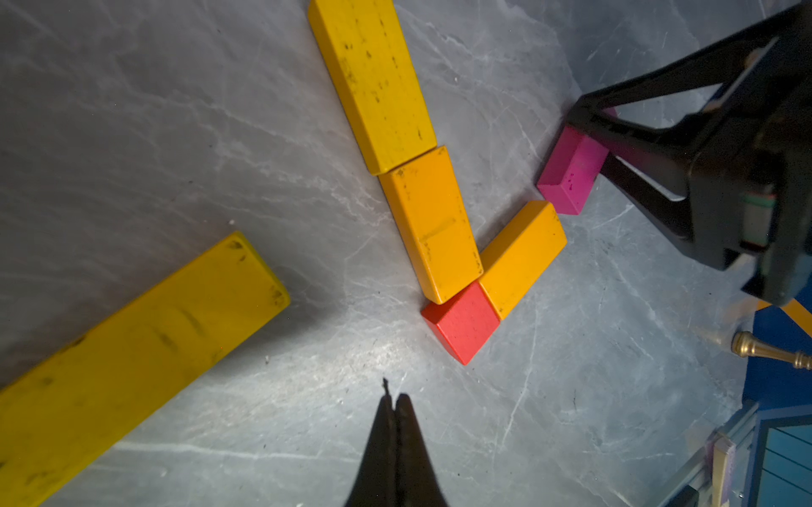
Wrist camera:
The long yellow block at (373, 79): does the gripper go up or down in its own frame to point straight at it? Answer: You'd move up.
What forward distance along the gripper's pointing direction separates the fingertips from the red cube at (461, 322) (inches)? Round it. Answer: Approximately 2 in.
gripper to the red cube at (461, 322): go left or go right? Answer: Looks like right.
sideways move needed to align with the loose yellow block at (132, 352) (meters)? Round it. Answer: I'd say 0.08 m left.
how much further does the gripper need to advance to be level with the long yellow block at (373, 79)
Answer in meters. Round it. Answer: 0.06 m from the fingertips.
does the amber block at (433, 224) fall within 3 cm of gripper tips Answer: no
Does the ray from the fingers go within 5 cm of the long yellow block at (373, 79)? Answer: no
